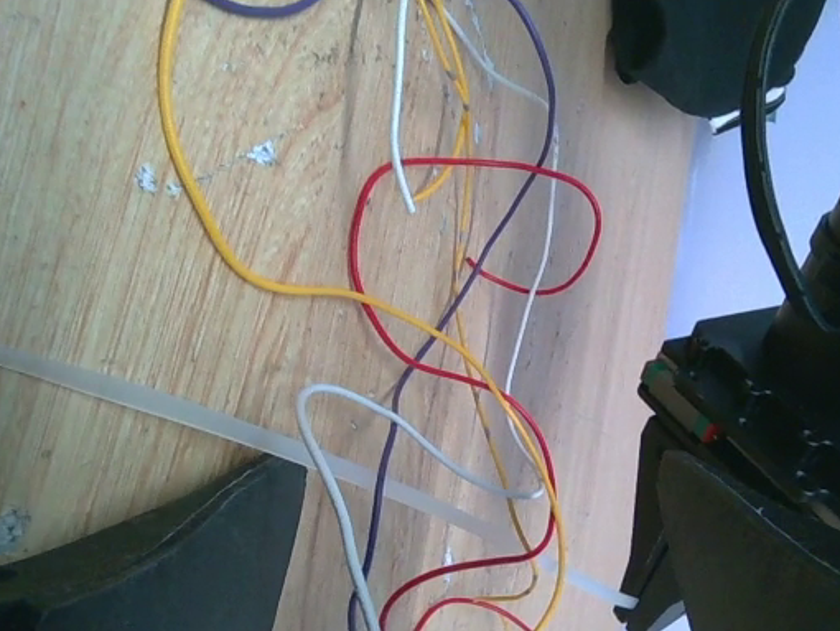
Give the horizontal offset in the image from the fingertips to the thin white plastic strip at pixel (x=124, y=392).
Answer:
6.1 cm to the left
